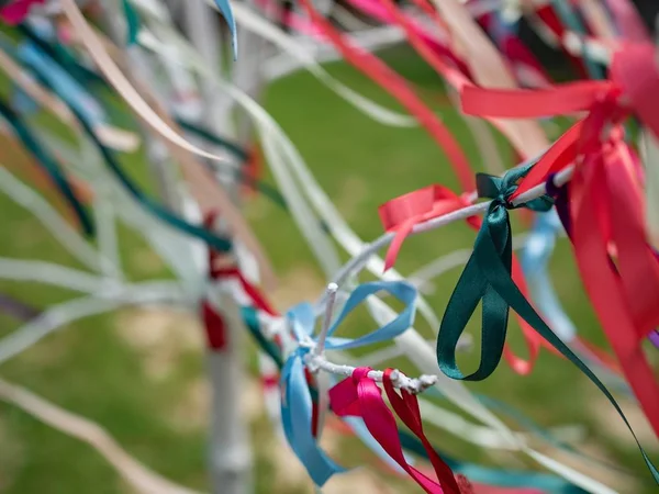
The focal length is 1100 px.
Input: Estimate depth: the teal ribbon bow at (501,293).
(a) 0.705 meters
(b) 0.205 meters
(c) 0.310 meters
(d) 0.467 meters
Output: (d)
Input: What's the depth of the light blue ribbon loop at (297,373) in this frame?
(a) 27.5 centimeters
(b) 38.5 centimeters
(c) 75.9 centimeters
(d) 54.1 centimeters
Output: (d)
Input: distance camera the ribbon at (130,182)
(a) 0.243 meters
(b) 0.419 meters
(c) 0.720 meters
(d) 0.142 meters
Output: (c)
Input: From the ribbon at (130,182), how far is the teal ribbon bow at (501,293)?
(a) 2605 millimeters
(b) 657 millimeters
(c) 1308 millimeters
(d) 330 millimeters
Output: (d)
